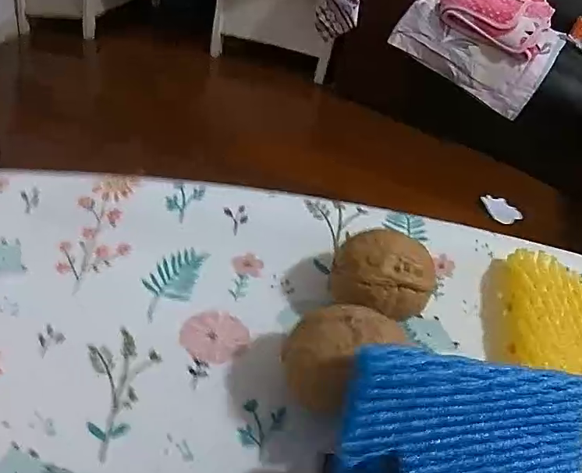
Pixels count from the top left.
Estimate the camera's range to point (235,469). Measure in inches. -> It's roughly 5.0 in from the lens.
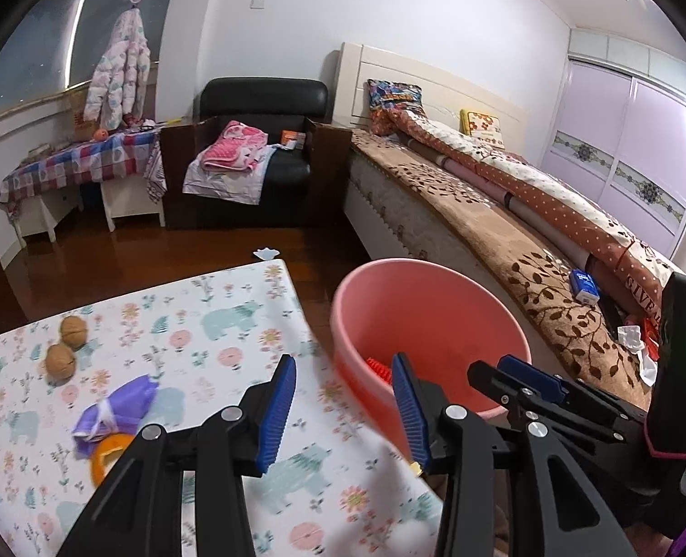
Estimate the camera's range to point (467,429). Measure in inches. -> It's roughly 2.6 in from the lens.
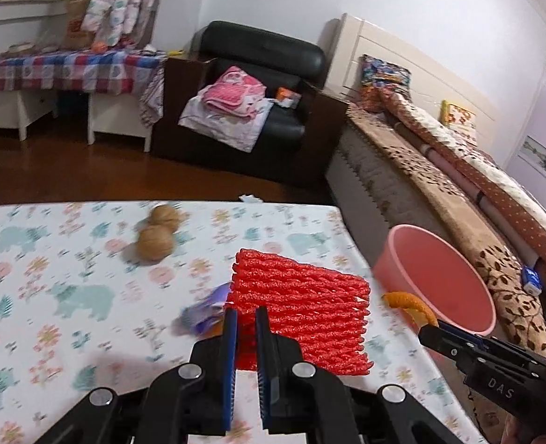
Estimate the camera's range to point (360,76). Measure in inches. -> It's roughly 69.2 in from the lens.
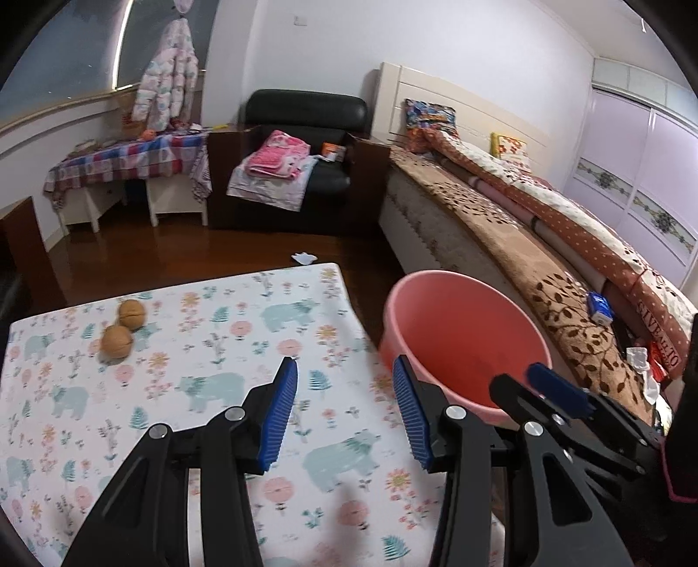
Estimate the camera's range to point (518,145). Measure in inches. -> It's roughly 62.7 in from the lens.
